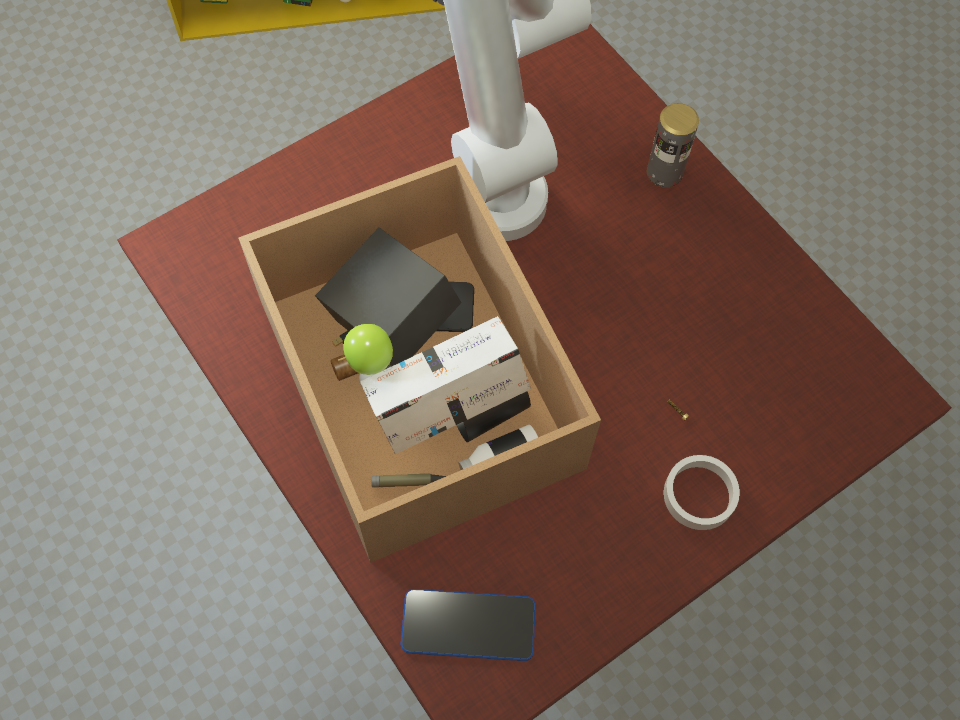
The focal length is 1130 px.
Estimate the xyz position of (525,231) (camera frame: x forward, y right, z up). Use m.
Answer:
(1.584, 0.064, 0.180)

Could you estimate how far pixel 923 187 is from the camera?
98.94 inches

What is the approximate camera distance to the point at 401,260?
1438 millimetres

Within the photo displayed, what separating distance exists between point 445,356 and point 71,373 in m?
1.231

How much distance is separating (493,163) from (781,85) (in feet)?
4.627

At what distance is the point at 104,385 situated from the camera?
2.290 metres

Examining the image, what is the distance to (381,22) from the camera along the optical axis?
2693mm

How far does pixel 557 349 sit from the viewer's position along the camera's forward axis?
133.7cm

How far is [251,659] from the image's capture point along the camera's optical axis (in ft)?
6.773

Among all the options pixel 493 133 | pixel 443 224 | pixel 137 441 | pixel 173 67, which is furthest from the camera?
pixel 173 67

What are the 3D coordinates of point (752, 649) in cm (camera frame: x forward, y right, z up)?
(208.2, 50.2, -53.4)

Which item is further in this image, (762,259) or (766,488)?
(762,259)

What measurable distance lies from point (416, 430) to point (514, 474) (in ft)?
0.428

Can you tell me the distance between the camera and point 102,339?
2.333m

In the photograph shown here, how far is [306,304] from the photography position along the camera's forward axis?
1547 mm

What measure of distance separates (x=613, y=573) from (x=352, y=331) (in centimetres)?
43.8

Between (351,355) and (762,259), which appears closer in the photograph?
(351,355)
